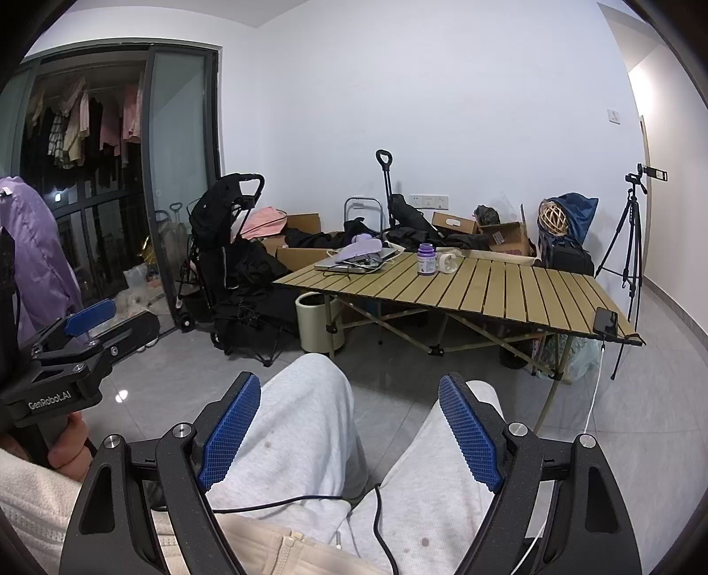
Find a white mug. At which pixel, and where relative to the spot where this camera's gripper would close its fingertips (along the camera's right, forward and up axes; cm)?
[447,262], offset (32.3, 72.9, 16.0)

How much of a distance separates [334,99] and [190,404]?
2.05m

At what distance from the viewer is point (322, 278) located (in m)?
0.93

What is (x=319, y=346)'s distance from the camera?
4.182 ft

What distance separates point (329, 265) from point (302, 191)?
4.027ft

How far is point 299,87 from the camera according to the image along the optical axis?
5.292 feet

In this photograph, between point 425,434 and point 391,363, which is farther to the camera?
point 391,363

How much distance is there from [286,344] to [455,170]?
1.38 metres

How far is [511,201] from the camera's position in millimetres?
1263

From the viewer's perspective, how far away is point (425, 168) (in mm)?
1468

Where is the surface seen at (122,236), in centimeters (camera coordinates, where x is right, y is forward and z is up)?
(-289.3, 251.4, 80.2)

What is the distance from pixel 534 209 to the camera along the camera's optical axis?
3.949 ft

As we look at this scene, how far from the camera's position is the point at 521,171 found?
3.845ft

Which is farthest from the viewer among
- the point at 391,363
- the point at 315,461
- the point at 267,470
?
the point at 391,363

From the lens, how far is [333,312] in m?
1.03

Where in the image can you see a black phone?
[605,321]

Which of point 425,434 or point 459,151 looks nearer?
point 425,434

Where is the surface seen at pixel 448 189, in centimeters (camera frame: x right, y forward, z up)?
(58.5, 144.3, 65.0)

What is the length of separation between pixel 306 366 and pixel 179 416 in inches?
36.47

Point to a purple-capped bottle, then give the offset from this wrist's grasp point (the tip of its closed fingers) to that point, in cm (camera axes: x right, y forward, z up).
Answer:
(426, 260), offset (24.4, 71.7, 16.3)
